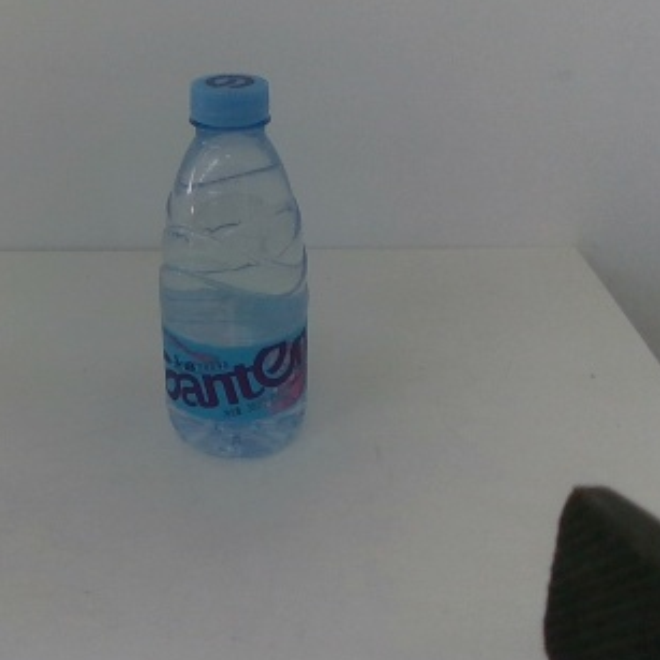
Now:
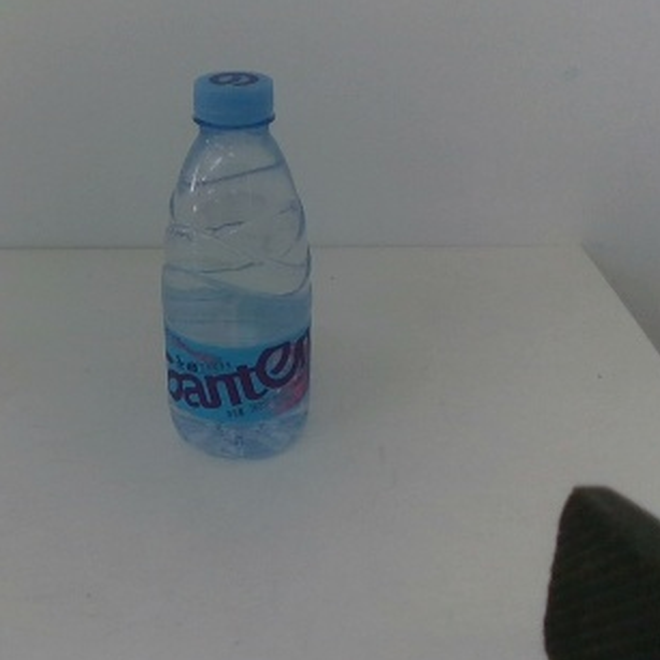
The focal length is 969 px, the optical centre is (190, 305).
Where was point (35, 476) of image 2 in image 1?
[33, 476]
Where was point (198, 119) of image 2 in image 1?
[195, 121]
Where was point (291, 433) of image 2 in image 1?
[288, 432]
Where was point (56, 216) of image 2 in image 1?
[54, 217]
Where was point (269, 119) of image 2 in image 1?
[265, 121]
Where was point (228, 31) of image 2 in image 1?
[225, 33]
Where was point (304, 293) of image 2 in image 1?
[300, 293]
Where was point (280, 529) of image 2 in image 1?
[277, 529]
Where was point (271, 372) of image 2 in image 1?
[268, 372]
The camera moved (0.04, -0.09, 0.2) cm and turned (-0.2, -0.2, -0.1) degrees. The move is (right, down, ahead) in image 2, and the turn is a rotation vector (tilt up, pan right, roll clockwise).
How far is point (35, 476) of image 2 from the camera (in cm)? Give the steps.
Match in image 1: (33, 476)
Lens distortion: small
Corrected for the turn = (33, 476) rotated by (0.2, 0.2, 0.1) degrees = (36, 472)
Disparity in y = 472 - 476 = -4 px, too small to triangulate
Estimated depth ≈ 43.3 cm
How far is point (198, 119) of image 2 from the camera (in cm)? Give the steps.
Match in image 1: (195, 121)
Lens distortion: small
Corrected for the turn = (195, 121) rotated by (0.2, 0.2, 0.1) degrees = (199, 118)
Disparity in x = 199 - 198 = 1 px, too small to triangulate
Estimated depth ≈ 39.1 cm
